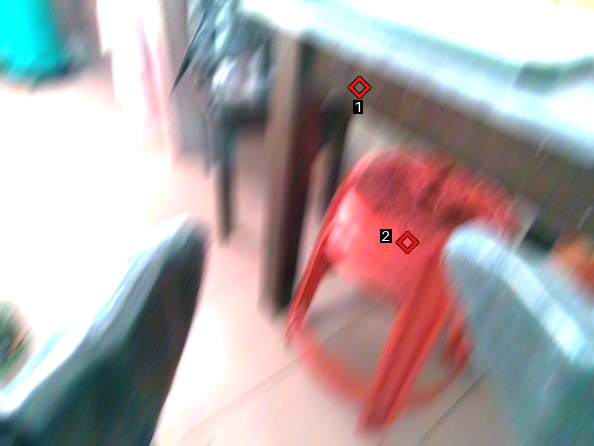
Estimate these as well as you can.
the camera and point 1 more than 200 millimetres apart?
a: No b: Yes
b
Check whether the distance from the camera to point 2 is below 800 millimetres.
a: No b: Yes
b
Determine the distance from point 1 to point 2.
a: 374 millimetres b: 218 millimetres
b
